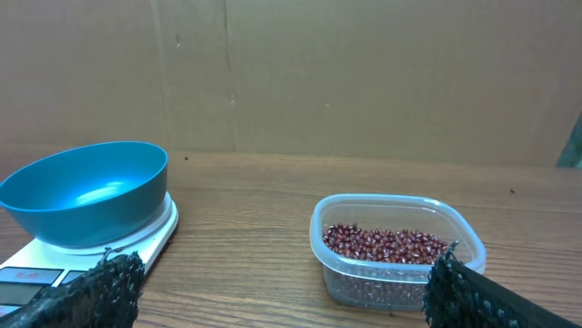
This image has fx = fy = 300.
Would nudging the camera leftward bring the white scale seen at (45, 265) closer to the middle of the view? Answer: Yes.
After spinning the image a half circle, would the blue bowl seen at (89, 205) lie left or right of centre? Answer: Right.
